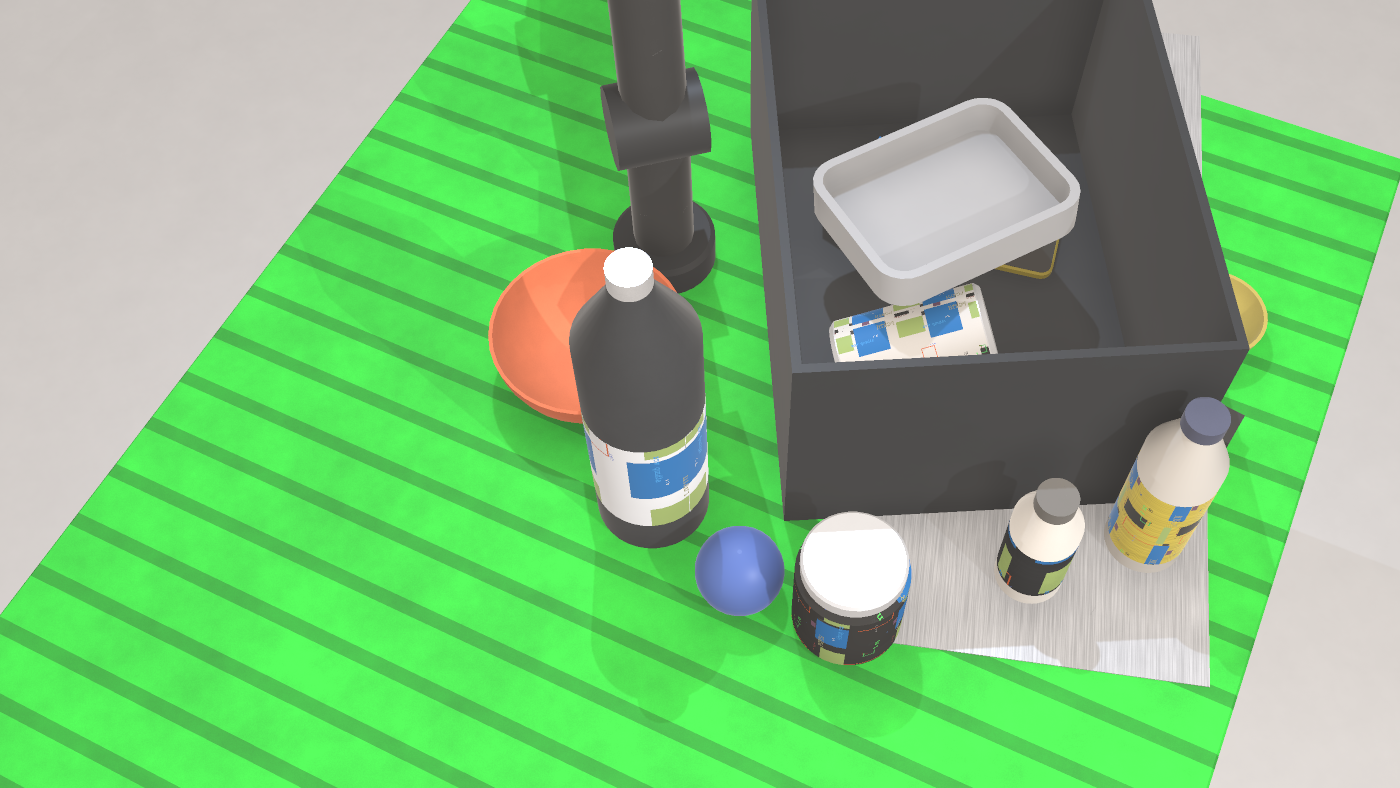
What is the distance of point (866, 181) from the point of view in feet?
3.984

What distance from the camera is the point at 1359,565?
1.878m

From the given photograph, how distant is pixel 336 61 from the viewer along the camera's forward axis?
2.355 meters

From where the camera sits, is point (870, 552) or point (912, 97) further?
point (912, 97)

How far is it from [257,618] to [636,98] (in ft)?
1.591

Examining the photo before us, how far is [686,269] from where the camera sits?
4.115 feet

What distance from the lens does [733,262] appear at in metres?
1.297

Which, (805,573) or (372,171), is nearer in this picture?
(805,573)

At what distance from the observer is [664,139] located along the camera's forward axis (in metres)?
1.123

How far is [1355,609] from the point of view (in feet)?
6.062

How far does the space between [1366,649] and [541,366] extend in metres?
1.156

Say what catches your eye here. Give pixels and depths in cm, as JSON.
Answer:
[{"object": "bottle", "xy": [643, 403], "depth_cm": 97.0}]

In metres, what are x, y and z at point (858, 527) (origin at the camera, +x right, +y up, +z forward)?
(0.111, -0.094, 1.051)

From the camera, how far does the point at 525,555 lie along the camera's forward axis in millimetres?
1159

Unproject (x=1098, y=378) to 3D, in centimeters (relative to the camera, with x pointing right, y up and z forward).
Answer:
(26.7, 1.0, 100.4)

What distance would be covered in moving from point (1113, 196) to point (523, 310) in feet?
1.639

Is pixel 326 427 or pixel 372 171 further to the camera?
pixel 372 171

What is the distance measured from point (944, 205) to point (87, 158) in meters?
1.565
